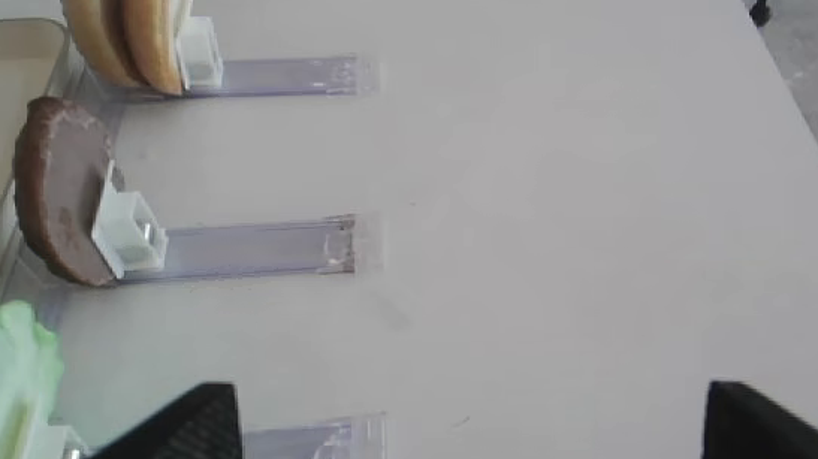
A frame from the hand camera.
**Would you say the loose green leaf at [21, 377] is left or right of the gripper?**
Left.

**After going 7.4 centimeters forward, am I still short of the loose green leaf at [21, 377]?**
Yes.

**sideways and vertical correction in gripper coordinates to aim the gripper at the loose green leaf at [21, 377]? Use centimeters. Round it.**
Left 17 centimeters, then down 7 centimeters.

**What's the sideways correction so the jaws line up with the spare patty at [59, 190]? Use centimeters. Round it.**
Left 18 centimeters.

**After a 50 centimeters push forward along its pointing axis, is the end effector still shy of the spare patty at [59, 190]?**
No.

